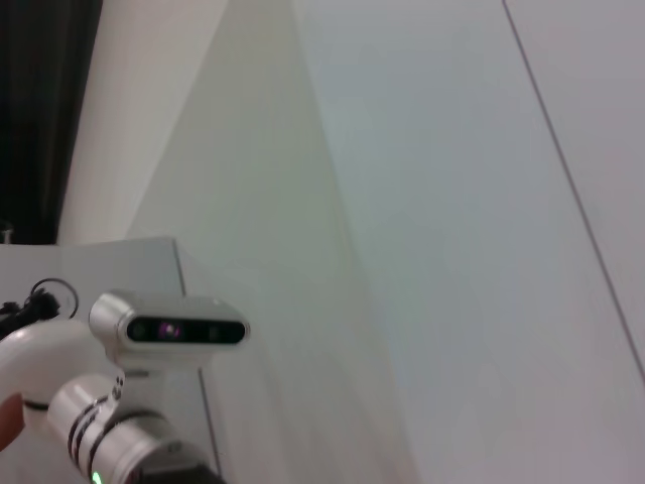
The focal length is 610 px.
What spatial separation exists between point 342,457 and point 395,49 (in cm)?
79.2

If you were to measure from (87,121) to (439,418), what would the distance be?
2.684m

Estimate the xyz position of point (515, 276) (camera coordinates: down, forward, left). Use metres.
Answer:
(0.036, 0.667, -0.203)

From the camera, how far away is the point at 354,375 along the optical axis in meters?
1.143

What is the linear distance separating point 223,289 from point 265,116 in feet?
1.765

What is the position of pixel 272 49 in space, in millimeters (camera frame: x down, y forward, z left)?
(-385, 1215, 112)

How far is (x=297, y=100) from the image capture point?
1143 millimetres

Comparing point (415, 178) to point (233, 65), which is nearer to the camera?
point (415, 178)

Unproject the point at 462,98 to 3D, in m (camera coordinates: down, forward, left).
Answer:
(-0.172, 0.723, -0.157)

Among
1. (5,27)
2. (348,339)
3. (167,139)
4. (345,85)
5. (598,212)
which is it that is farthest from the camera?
(5,27)

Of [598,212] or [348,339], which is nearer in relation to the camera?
[598,212]

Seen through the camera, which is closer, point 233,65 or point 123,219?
point 233,65

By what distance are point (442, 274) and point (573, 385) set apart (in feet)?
0.713

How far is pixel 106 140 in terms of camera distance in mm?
2632

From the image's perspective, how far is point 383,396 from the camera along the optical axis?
41.74 inches

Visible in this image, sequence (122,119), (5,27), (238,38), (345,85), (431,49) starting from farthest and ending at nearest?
1. (5,27)
2. (122,119)
3. (238,38)
4. (345,85)
5. (431,49)

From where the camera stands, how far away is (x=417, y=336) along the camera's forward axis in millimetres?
829

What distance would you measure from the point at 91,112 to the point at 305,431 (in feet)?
6.948

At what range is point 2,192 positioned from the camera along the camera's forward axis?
3.733 m

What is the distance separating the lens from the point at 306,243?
118.8 centimetres

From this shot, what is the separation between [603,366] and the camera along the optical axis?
57.7 centimetres

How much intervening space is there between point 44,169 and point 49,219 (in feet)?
1.287

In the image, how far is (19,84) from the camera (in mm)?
3397
